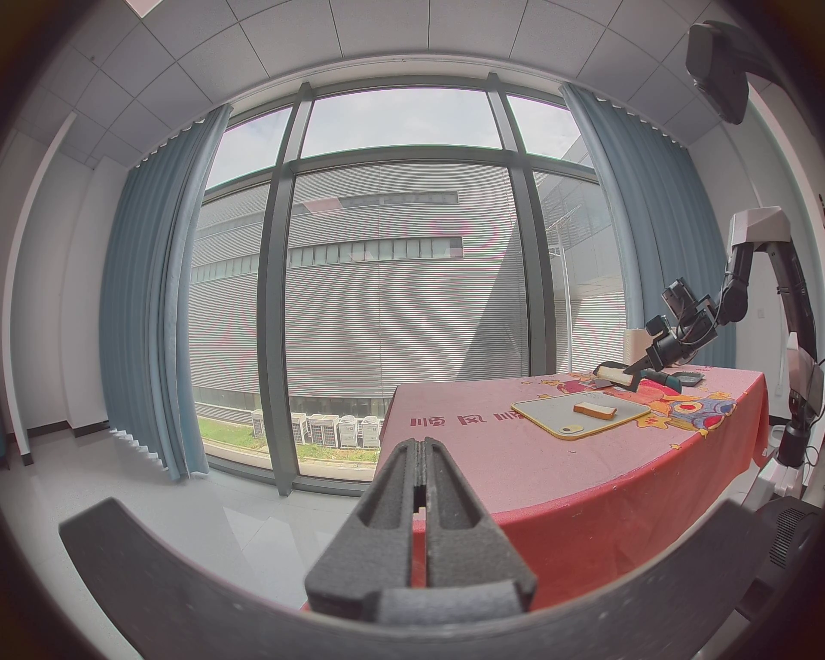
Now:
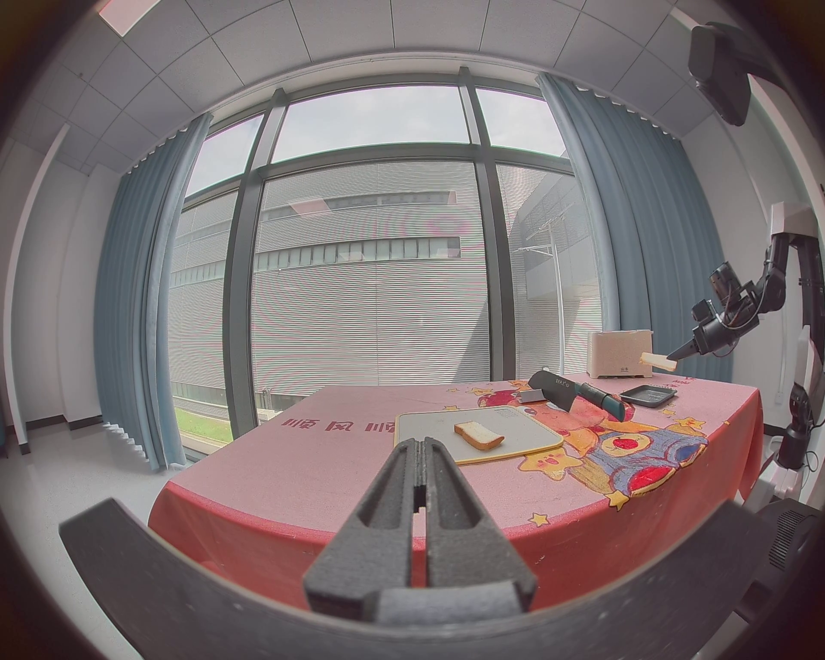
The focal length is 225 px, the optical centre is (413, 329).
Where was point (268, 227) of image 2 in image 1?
[302, 223]
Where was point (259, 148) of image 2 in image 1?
[290, 141]
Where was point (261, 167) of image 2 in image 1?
[292, 161]
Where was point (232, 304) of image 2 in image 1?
[268, 302]
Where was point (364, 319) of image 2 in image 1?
[409, 317]
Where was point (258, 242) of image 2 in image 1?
[291, 238]
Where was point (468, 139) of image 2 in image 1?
[500, 145]
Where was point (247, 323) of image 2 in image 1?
[282, 322]
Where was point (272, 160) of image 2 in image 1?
[301, 155]
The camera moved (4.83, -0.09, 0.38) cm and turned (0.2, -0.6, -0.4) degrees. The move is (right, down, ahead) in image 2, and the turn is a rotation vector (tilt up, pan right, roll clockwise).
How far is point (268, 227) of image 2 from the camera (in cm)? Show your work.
Same point in image 1: (302, 223)
Lens distortion: too large to triangulate
Depth ≈ 22.5 cm
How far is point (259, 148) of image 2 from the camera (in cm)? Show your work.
Same point in image 1: (290, 141)
Lens distortion: too large to triangulate
Depth ≈ 19.8 cm
